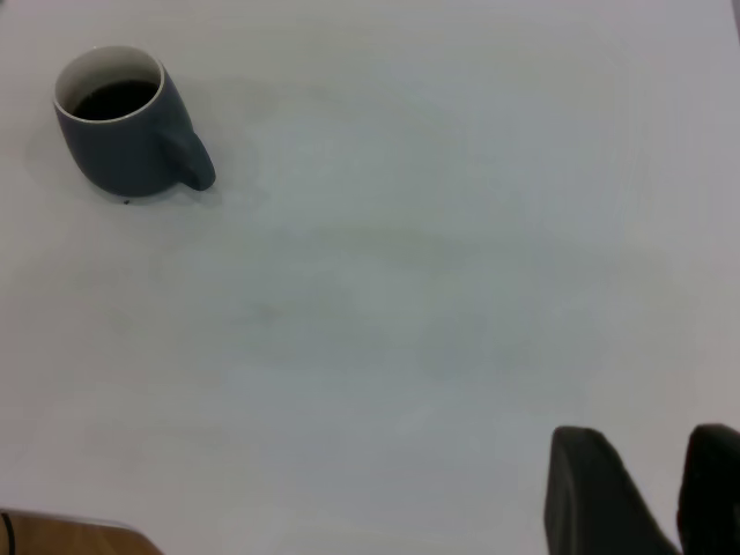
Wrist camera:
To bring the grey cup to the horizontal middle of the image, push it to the right.
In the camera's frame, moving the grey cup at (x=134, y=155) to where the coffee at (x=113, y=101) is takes 2.5 centimetres left, 4.8 centimetres up and 2.6 centimetres forward.
